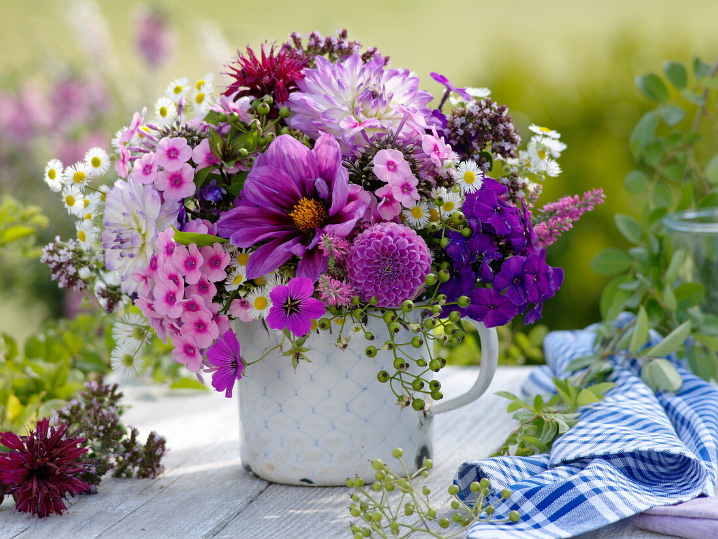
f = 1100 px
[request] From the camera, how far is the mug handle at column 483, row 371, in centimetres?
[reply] The mug handle at column 483, row 371 sits about 74.1 centimetres away.
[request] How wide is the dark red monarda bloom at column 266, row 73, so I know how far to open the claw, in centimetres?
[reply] Somewhere near 5.3 centimetres.
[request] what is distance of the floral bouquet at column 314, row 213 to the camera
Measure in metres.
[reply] It's roughly 0.686 metres from the lens.
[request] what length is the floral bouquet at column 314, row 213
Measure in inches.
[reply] around 13.9 inches
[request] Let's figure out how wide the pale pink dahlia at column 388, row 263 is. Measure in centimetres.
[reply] Best guess: 5.0 centimetres.
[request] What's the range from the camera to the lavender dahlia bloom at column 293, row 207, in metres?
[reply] Around 0.691 metres.
